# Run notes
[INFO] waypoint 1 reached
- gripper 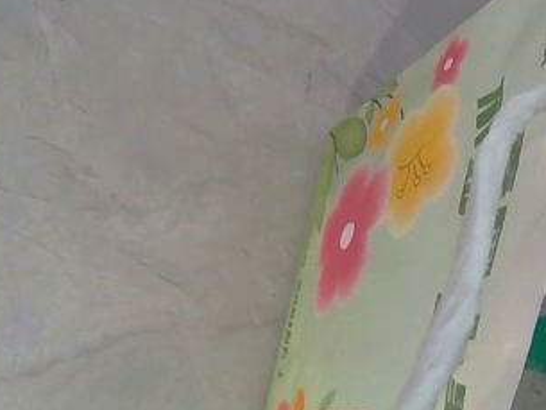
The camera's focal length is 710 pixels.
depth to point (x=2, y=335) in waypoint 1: 358 mm
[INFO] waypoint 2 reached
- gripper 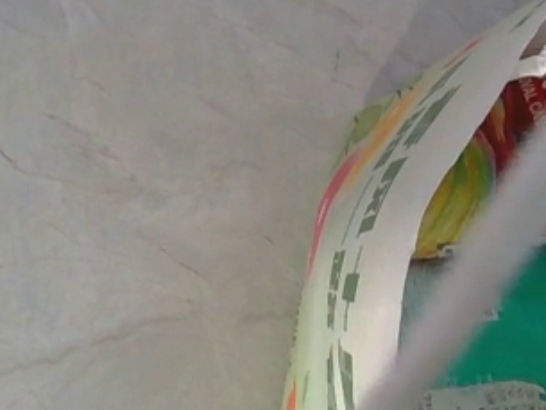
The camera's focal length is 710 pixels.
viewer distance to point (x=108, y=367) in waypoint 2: 348 mm
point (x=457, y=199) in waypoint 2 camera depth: 224 mm
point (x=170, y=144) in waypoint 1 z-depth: 396 mm
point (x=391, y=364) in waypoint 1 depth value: 192 mm
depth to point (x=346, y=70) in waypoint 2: 398 mm
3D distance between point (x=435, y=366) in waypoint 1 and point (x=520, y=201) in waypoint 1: 71 mm
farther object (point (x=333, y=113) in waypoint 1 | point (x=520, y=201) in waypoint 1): point (x=333, y=113) in waypoint 1
